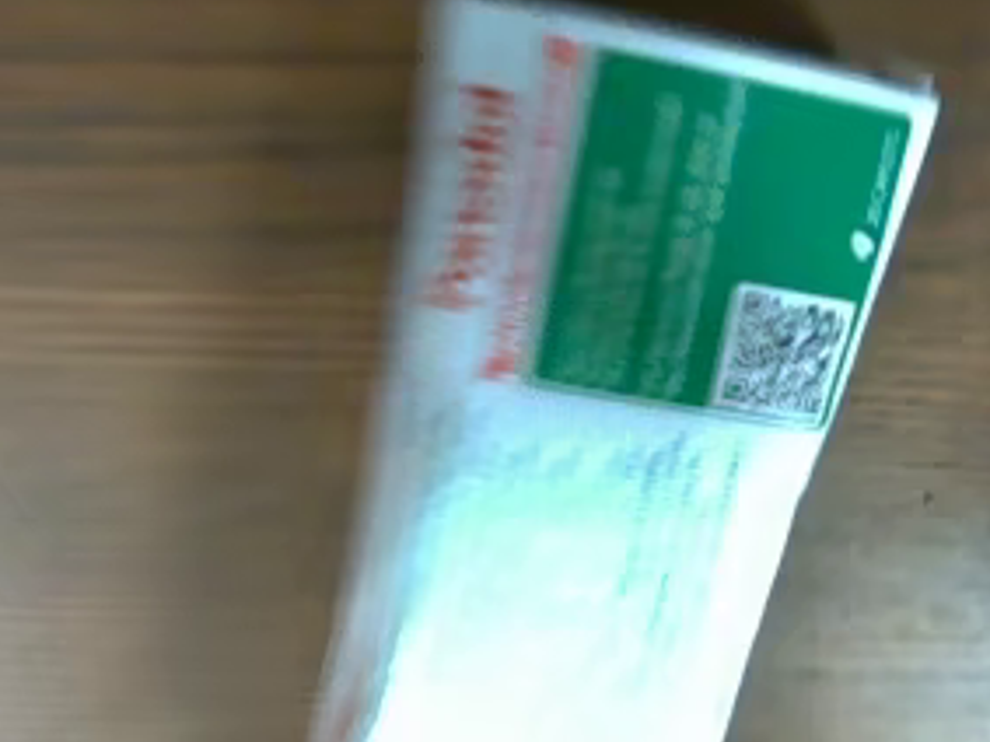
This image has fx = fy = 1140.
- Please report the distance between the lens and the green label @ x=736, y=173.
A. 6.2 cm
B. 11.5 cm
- B. 11.5 cm
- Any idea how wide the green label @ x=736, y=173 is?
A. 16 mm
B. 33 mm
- B. 33 mm
